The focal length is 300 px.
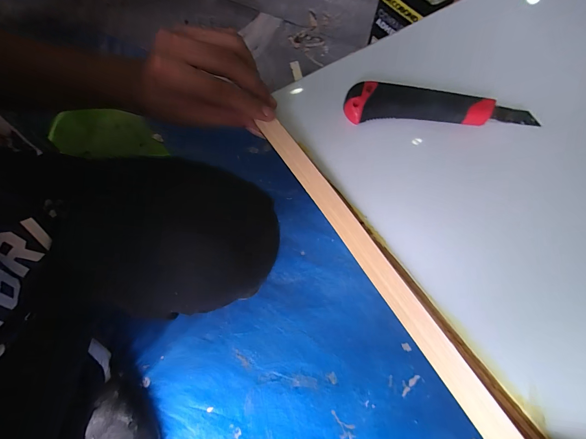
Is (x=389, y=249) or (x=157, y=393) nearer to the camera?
(x=389, y=249)

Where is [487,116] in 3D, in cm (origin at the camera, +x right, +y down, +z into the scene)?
(17.8, -9.4, 27.3)

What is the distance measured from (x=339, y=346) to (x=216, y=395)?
0.254 meters

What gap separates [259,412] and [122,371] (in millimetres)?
263

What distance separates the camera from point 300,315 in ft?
2.049

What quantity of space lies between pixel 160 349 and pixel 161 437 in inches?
5.79

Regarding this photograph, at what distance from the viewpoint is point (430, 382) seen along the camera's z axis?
0.583 m

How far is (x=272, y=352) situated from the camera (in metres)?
0.599

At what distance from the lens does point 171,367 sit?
58.1 cm

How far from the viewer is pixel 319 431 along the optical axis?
54.4cm

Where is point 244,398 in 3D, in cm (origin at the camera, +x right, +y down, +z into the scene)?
(-9.3, 34.0, 56.6)

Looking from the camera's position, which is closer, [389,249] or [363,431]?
[389,249]

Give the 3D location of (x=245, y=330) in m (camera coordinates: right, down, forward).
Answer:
(-0.098, 0.228, 0.611)

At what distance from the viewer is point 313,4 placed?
1053 millimetres

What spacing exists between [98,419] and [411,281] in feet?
1.866

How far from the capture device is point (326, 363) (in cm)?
59.1

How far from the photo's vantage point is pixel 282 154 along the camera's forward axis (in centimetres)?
27.9

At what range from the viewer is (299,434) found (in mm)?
543

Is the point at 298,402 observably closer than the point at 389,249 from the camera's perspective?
No

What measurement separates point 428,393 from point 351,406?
15.3 cm

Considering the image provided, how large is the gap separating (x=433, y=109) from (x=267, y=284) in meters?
0.482
